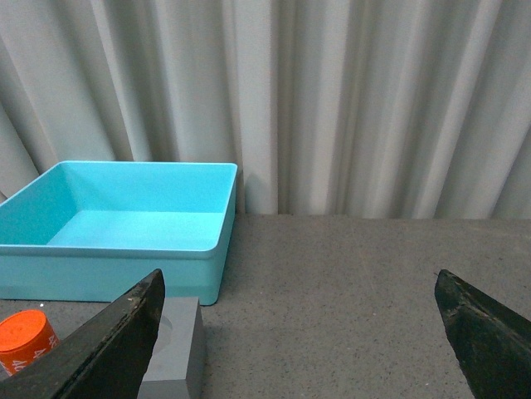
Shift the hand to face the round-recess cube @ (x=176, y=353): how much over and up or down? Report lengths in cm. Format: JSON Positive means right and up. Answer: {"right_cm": -9, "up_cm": -19}
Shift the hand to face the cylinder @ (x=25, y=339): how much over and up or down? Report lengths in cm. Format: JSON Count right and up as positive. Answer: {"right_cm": -22, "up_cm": -18}
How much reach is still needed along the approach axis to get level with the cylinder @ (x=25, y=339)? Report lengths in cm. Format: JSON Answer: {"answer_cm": 12}
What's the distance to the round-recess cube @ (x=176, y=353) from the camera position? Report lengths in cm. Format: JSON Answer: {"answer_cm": 29}
